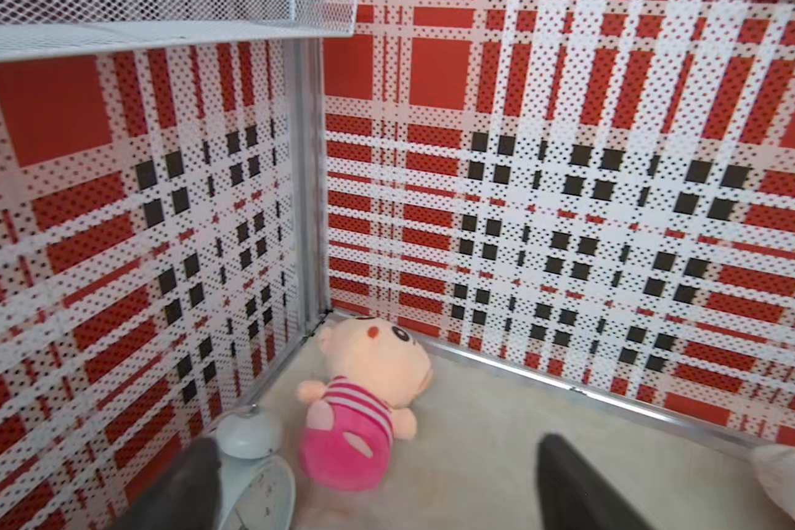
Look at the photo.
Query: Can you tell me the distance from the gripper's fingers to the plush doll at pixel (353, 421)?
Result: 0.314 m
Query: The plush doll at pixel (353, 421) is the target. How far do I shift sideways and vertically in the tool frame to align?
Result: 0.019 m to the left, then 0.239 m down
